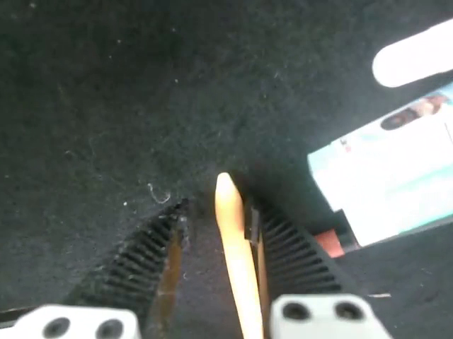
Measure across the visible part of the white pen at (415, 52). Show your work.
Real span ≈ 1.3 cm
Endpoints: (409, 36), (424, 77)
Span in pixels = sqrt((424 - 409)^2 + (77 - 36)^2) = 44 px
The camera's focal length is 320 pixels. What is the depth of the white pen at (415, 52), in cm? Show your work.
Distance = focal length * real span / span in pixels = 320 * 1.3 / 44 = 9.5 cm
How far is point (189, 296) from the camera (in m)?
0.15
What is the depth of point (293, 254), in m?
0.10
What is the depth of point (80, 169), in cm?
12.3
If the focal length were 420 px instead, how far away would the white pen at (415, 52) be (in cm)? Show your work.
Distance = focal length * real span / span in pixels = 420 * 1.3 / 44 = 12.4 cm
